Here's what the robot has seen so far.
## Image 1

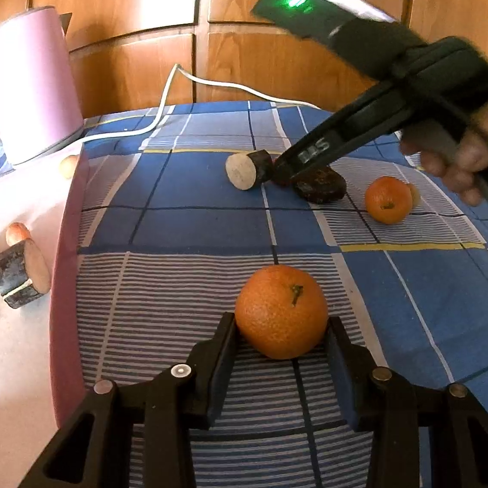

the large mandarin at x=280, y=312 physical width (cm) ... 4.0
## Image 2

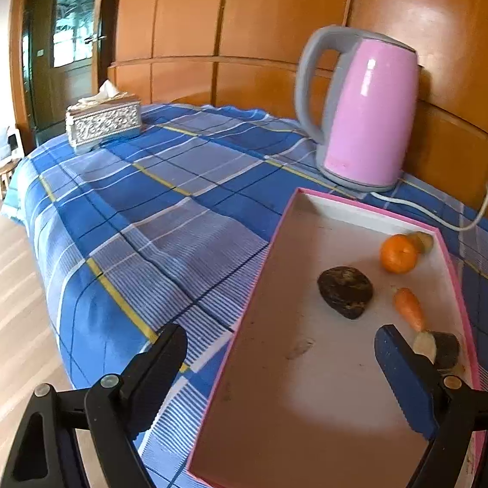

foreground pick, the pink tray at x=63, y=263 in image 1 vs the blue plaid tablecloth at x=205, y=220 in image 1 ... pink tray
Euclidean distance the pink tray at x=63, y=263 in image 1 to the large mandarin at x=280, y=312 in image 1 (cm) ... 12.0
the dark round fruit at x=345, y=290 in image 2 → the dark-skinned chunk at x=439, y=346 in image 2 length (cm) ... 8.8
